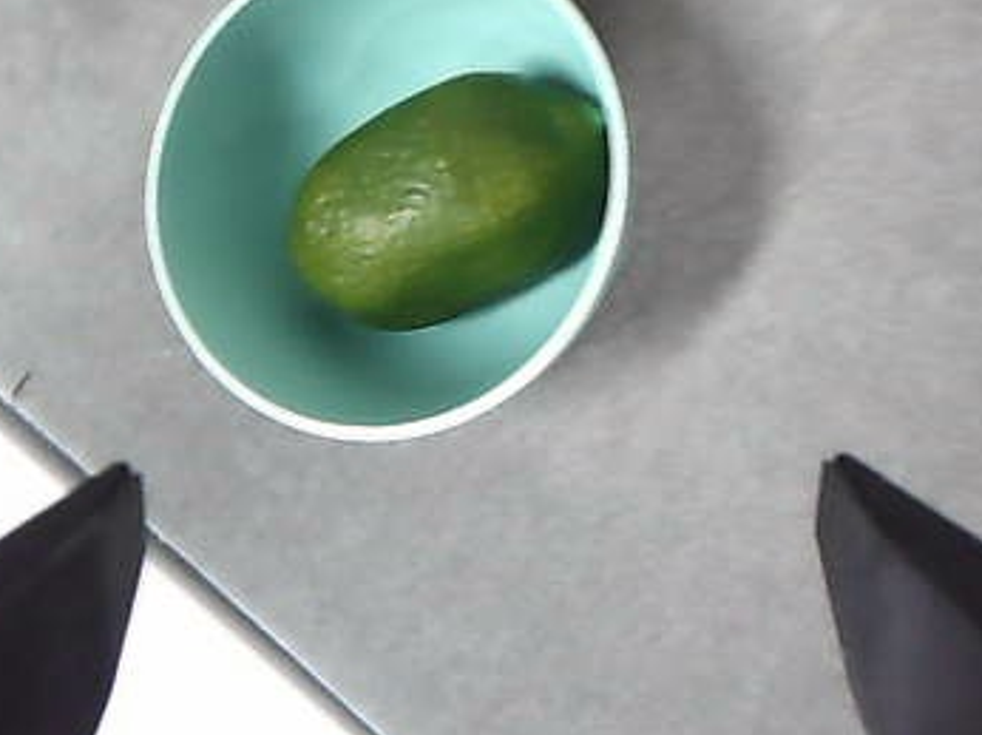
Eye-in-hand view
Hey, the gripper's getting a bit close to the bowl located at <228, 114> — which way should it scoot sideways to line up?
left
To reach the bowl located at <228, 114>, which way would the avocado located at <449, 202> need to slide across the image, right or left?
left
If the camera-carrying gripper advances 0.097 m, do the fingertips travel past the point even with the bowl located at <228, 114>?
Nope.
